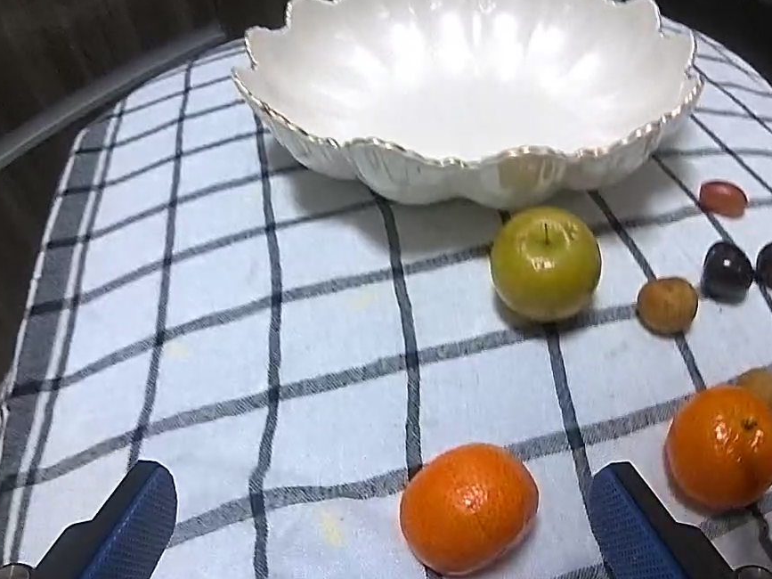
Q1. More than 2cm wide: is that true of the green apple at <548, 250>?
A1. yep

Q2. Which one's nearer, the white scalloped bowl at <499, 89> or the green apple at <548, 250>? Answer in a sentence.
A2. The green apple is closer.

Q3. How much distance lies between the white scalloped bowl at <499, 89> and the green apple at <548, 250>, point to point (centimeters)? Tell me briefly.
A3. About 20.1cm, straight-line.

